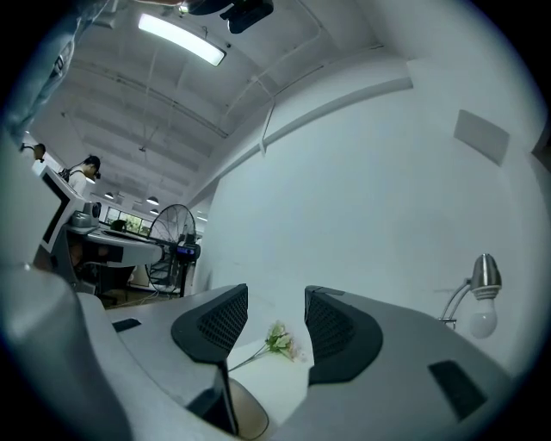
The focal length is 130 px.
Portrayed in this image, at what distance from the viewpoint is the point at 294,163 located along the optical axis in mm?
776

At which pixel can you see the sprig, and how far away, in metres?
[277, 342], 0.381 metres

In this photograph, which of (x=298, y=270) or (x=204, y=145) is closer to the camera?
(x=298, y=270)

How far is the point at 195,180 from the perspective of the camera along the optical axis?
3.50m

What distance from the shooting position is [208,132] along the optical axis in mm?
2460

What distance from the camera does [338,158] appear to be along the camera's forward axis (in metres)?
0.57

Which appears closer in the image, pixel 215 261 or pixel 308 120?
pixel 308 120

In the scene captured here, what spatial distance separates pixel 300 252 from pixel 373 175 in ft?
1.47

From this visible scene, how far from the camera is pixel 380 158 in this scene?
1.415ft

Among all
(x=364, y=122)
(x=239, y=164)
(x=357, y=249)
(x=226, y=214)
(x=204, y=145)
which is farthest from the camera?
(x=204, y=145)

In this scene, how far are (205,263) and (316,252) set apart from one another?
119.7 cm

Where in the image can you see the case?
[247, 419]

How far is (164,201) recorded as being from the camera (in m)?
5.89

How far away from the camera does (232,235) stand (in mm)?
1002

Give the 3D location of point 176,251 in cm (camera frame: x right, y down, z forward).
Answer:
(-78.1, 23.4, 86.9)

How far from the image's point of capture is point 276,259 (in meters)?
0.64

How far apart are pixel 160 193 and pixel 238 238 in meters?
7.29

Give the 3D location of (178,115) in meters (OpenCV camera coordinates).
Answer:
(-2.125, -2.312, 1.965)

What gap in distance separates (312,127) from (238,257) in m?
1.04
